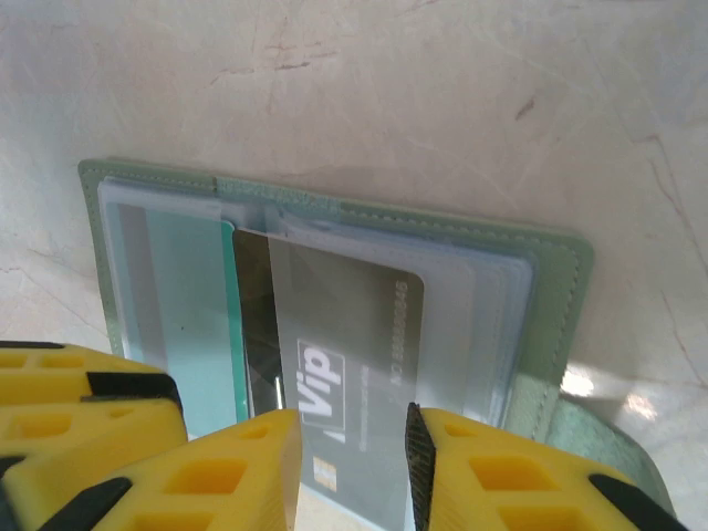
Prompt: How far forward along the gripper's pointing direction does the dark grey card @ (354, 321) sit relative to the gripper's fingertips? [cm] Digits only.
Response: 2.8

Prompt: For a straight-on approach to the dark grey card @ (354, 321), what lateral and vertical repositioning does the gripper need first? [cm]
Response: left: 0.0; up: 0.9

